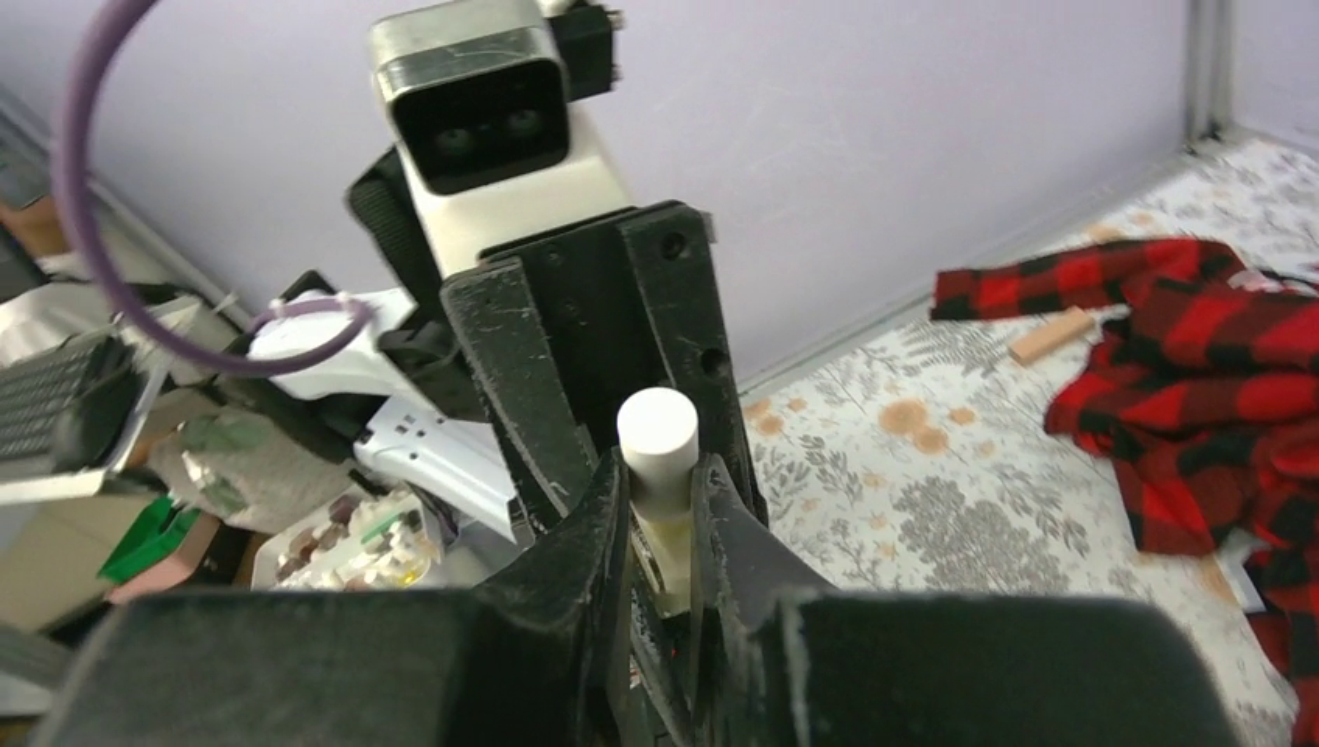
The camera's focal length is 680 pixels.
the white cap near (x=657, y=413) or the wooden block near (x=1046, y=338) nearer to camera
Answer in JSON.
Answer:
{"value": "white cap"}
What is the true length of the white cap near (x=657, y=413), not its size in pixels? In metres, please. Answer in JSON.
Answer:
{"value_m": 0.03}
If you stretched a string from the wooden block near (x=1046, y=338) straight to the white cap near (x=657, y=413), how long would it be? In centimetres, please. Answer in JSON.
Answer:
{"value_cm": 63}
